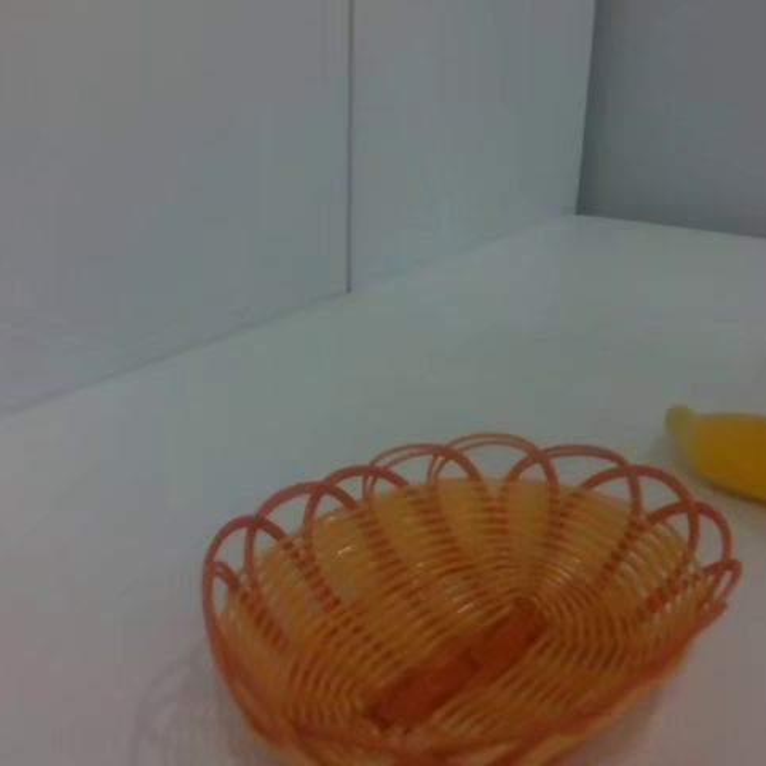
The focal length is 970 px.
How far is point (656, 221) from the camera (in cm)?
90.5
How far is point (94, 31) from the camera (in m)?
0.484
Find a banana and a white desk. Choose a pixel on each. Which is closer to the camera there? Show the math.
Banana: pixel (747, 457), depth ≈ 40.5 cm
White desk: pixel (32, 607), depth ≈ 35.2 cm
Depths: 35.2 < 40.5
Answer: white desk
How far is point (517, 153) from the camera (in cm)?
83.1
